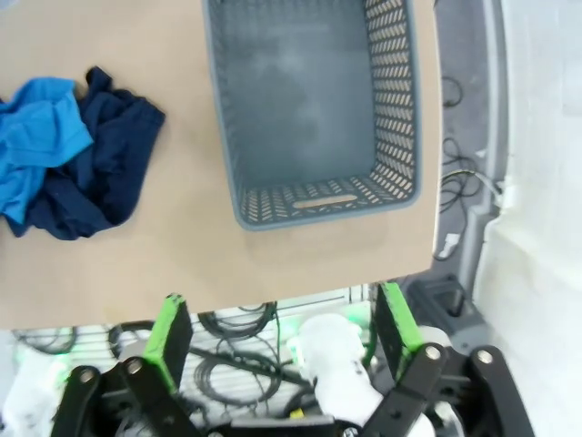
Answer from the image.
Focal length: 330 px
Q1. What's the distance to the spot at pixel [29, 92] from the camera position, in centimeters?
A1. roughly 35cm

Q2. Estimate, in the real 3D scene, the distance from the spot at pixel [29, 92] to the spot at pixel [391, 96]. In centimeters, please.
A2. roughly 52cm

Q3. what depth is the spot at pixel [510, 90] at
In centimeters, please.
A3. roughly 130cm

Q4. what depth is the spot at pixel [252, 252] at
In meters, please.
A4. roughly 0.52m

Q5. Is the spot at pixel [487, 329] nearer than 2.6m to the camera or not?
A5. yes

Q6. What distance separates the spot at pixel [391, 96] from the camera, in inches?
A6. roughly 15in

